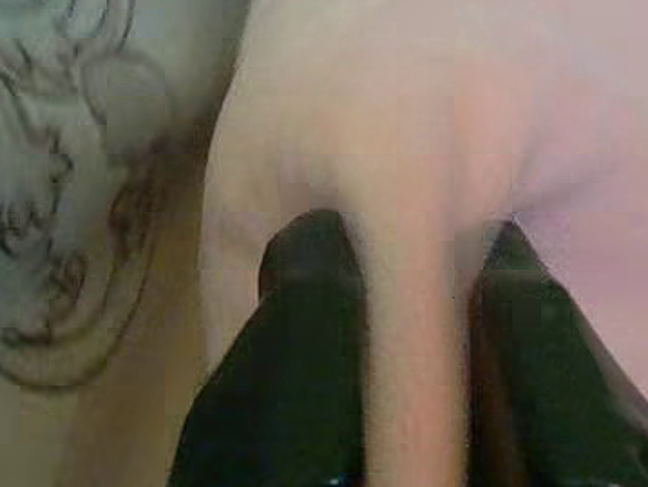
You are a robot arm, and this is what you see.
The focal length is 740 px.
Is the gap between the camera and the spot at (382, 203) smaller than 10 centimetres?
Yep
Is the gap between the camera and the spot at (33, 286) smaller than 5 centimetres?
Nope
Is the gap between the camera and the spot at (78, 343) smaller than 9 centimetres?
Nope
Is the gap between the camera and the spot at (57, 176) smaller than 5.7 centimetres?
Nope
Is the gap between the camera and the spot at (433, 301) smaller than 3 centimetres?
Nope
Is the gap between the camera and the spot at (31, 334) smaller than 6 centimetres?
Nope
